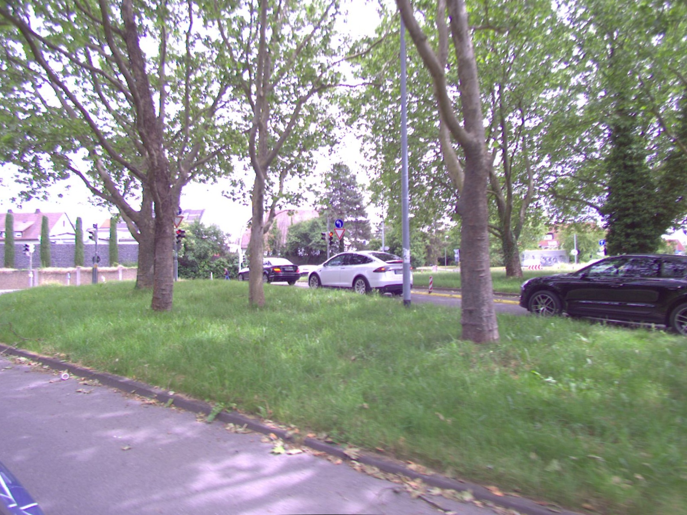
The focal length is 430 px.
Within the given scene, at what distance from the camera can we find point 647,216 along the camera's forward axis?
21174mm

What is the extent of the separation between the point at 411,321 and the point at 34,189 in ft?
67.3

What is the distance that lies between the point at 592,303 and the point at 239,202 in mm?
9674

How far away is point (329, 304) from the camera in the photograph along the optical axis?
11.2 meters

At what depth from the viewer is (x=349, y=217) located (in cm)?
5706

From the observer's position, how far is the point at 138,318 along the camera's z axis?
8.77m

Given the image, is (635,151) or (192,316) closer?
(192,316)

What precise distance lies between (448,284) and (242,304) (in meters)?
10.7

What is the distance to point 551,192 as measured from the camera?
1185 inches

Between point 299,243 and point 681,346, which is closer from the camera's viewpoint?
point 681,346

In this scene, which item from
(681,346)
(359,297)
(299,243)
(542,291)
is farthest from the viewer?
(299,243)

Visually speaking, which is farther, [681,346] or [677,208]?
[677,208]

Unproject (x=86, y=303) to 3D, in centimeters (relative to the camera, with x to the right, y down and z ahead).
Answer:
(-779, 135, 1281)

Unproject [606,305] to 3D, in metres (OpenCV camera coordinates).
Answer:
(5.56, 0.99, 9.21)

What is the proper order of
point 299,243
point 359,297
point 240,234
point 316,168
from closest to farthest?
1. point 359,297
2. point 316,168
3. point 240,234
4. point 299,243

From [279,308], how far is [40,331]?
210 inches

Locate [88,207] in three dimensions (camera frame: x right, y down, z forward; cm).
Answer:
(-1349, -256, 2233)

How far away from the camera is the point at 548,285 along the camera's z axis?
10.5 metres

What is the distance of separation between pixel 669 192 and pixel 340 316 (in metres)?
20.0

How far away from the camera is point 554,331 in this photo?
301 inches

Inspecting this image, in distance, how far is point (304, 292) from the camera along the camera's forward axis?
13087mm

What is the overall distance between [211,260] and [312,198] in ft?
129

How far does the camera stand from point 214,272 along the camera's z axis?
4898 centimetres
